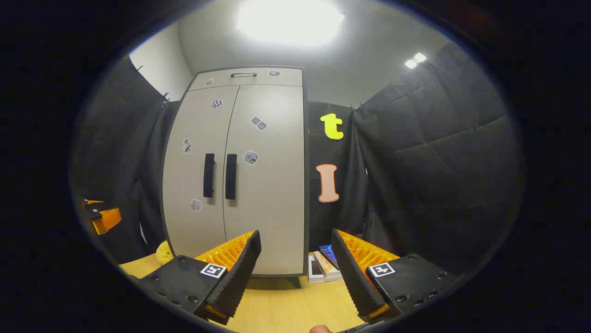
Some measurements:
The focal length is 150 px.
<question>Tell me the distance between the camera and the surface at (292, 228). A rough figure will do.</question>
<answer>Approximately 0.42 m</answer>
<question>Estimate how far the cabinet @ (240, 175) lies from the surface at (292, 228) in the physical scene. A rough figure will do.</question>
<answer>Approximately 0.24 m</answer>
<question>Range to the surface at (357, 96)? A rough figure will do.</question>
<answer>Approximately 1.29 m</answer>
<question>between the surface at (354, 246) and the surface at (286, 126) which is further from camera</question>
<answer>The surface at (286, 126)</answer>
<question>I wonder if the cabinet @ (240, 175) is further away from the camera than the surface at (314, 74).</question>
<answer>No</answer>
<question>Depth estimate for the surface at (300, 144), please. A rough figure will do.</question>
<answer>Approximately 0.46 m</answer>
